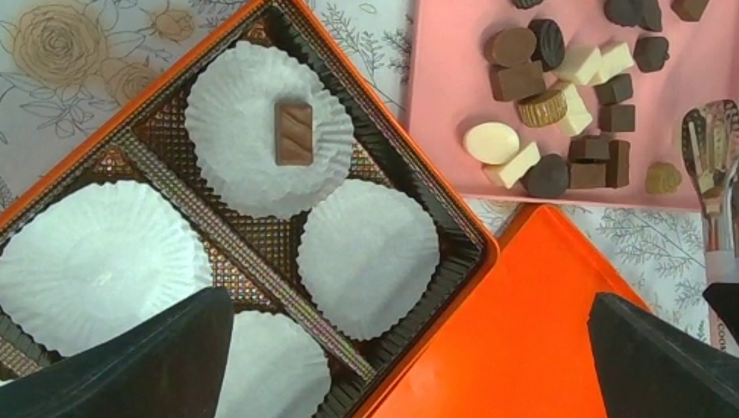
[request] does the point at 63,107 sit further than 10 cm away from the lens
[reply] Yes
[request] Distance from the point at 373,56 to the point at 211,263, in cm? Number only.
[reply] 15.7
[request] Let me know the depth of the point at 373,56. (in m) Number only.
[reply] 0.393
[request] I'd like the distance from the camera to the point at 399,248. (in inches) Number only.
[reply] 15.7
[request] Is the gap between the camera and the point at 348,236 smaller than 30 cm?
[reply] No
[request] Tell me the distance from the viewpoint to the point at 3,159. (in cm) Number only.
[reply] 32.5
